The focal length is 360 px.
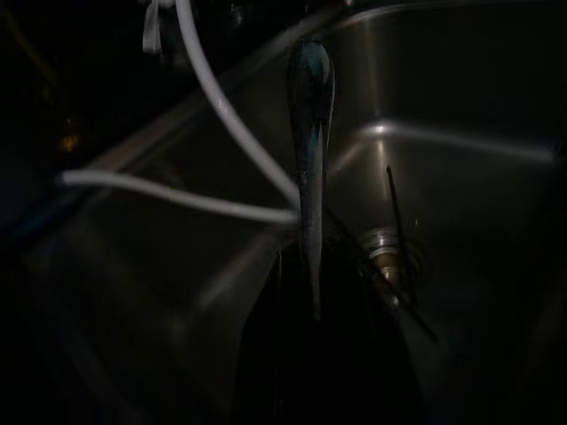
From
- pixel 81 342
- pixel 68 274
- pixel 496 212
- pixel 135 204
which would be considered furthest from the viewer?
pixel 496 212

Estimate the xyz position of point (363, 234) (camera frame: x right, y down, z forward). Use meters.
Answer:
(0.105, 0.030, 0.462)

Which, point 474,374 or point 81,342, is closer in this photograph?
point 81,342

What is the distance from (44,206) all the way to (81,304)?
96 millimetres

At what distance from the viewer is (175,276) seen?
389 mm

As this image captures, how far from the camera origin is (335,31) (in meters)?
0.461

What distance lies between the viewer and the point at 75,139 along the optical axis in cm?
33.7

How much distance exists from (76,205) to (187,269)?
0.136 meters

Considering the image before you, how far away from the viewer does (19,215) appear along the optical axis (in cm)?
28.2

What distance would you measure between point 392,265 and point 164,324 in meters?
0.264

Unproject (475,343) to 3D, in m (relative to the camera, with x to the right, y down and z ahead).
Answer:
(0.187, 0.129, 0.344)

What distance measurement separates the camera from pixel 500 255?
0.397 meters

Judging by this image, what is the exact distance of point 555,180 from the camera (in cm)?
42.9

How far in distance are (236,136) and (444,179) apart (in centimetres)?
33.1

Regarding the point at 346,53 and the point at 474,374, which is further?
the point at 346,53

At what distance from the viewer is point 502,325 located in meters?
0.348

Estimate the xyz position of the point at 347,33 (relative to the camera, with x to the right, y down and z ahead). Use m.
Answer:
(0.086, -0.234, 0.468)

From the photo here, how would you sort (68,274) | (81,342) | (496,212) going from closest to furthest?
(81,342) → (68,274) → (496,212)

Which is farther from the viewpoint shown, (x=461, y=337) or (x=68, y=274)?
(x=461, y=337)

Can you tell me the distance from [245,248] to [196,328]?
0.370ft

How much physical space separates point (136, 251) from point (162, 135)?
4.66 inches

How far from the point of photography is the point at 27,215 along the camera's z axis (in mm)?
286

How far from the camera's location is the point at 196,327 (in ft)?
1.303
